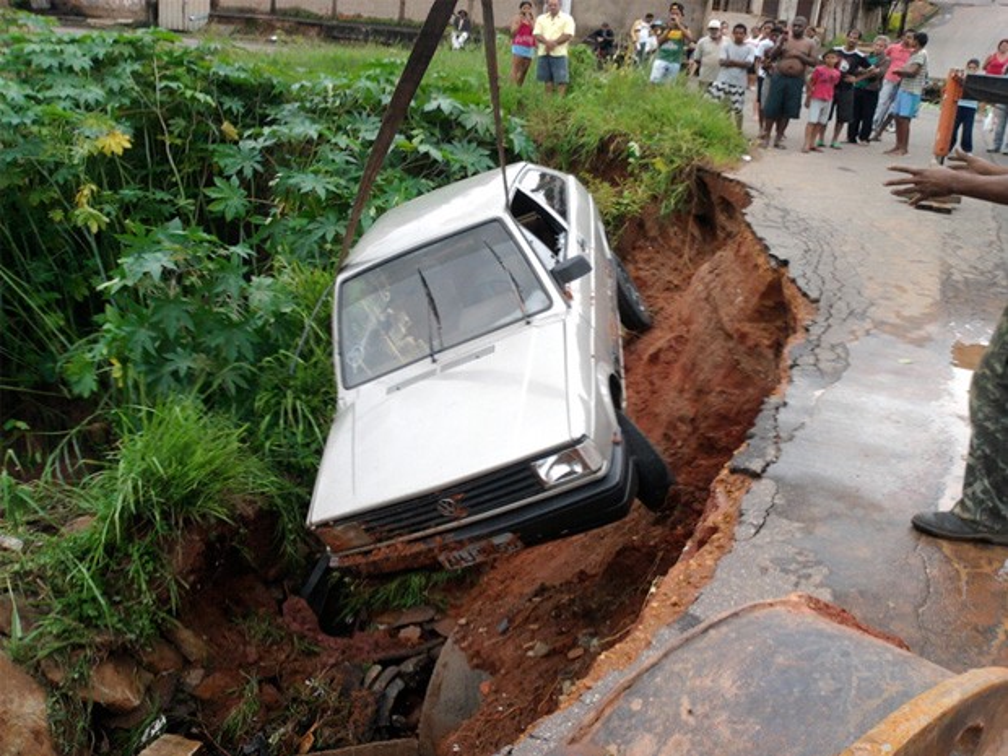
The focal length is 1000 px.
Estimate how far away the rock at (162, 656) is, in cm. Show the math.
Endpoints: (141, 656), (182, 656)
Actual size: about 22.5 cm
Size in the image = 182 - 141 = 41 px
Depth = focal length * actual size / size in the image = 1000 * 22.5 / 41 = 548.8 cm
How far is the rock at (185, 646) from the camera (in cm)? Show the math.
Endpoints: (169, 622), (207, 662)
Actual size: about 30.7 cm
Size in the image = sqrt((207 - 169)^2 + (662 - 622)^2) = 55 px
Depth = focal length * actual size / size in the image = 1000 * 30.7 / 55 = 558.2 cm
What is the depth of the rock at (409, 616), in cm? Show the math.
Endpoints: (374, 622), (436, 612)
Actual size: about 39.5 cm
Size in the image = sqrt((436 - 374)^2 + (622 - 612)^2) = 63 px
Depth = focal length * actual size / size in the image = 1000 * 39.5 / 63 = 627.0 cm
